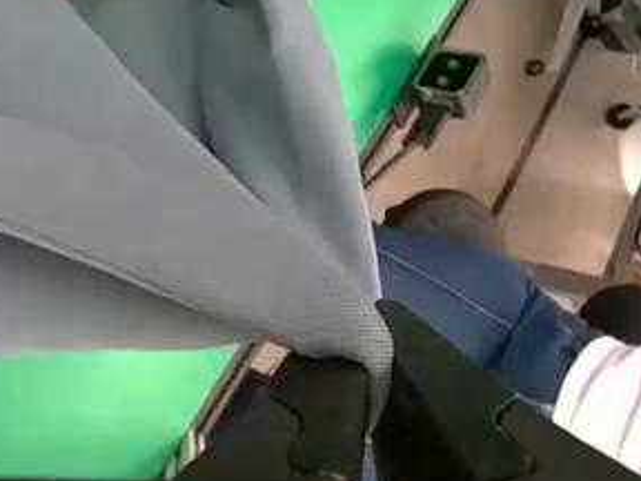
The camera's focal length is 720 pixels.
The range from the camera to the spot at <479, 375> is 3.1 in.
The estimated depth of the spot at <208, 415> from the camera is 18.7 in.
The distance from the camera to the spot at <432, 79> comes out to 21.6 in.
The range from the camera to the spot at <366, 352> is 3.4 in.
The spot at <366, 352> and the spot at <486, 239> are 41.7 in apart.
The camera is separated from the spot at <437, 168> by 86.0 in.
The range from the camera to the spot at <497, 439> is 2.6 in.
